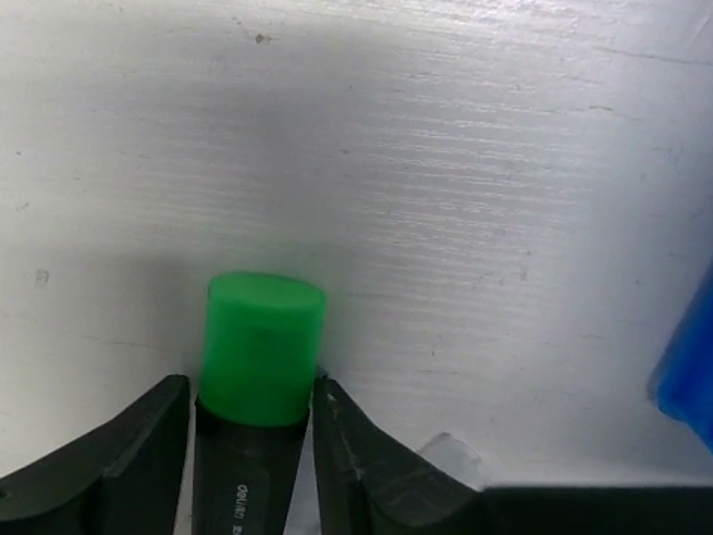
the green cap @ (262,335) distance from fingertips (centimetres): 3
